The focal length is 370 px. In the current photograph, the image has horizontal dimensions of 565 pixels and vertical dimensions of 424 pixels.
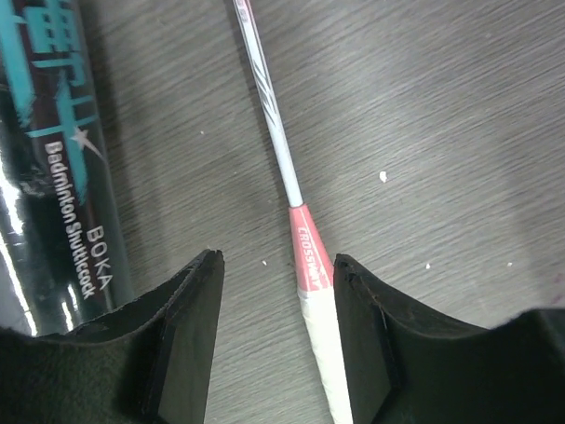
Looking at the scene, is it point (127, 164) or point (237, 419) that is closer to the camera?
point (127, 164)

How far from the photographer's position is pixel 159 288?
105 millimetres

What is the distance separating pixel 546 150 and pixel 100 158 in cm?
22.0

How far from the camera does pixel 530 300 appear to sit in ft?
0.724

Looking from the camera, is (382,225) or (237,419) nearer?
(382,225)

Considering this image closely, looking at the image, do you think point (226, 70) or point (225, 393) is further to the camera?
point (225, 393)

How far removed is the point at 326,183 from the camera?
19.3 centimetres

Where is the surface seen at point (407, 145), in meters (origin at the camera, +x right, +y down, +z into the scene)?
(0.064, -0.034, 0.188)

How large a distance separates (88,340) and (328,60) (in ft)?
0.512

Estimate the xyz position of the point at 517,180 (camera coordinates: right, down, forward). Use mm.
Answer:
(128, -17, 196)

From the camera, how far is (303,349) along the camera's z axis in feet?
0.743

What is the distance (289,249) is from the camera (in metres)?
0.205

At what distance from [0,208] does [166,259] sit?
88 mm

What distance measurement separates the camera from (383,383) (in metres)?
0.077

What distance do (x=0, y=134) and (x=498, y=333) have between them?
149 millimetres

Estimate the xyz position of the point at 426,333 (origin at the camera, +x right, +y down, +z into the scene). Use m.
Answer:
(0.028, 0.023, 0.069)

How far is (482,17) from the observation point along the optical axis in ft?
0.558

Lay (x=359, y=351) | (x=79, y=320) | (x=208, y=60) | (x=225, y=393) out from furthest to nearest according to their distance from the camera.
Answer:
1. (x=225, y=393)
2. (x=208, y=60)
3. (x=79, y=320)
4. (x=359, y=351)

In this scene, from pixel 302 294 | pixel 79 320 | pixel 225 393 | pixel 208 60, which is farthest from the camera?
pixel 225 393

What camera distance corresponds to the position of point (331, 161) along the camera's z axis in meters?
0.190

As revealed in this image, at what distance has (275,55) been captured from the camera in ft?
0.567

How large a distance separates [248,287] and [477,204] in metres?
0.137

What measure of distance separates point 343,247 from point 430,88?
93mm
